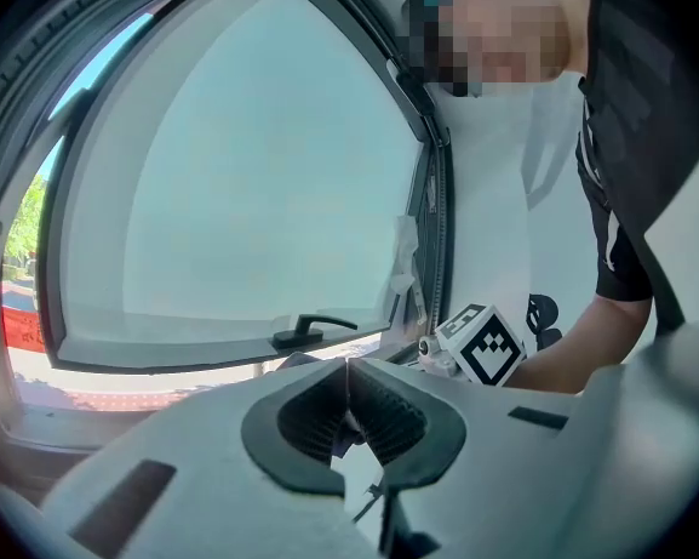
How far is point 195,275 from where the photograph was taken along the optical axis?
0.213 meters

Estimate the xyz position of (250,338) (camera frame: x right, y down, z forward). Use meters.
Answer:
(-0.177, 0.108, 0.298)

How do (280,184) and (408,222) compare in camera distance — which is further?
(408,222)

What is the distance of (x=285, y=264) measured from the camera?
0.330 metres

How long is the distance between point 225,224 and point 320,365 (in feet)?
0.823

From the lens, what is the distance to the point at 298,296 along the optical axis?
0.370 metres

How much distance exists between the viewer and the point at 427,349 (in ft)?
0.658

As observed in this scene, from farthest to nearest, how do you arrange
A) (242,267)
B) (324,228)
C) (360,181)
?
(360,181) → (324,228) → (242,267)

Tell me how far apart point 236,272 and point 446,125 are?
0.979 metres

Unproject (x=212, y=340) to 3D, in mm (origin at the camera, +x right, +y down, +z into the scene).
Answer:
(-218, 100, 245)

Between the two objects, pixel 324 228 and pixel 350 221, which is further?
pixel 350 221

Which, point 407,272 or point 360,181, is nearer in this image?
point 360,181

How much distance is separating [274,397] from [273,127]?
363 millimetres

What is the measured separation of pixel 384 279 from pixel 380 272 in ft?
0.130

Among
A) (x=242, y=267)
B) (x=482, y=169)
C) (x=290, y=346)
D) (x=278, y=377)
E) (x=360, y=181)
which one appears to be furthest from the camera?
(x=482, y=169)

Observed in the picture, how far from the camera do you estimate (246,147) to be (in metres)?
0.219

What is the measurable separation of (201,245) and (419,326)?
2.159 ft

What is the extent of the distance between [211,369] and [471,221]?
2.636 ft

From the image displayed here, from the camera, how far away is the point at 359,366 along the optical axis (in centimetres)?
9.4

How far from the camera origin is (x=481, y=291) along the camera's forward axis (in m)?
0.537

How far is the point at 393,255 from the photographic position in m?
0.629

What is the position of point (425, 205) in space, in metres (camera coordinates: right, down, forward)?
(0.289, -0.277, 0.631)

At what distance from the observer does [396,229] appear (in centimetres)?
60.6
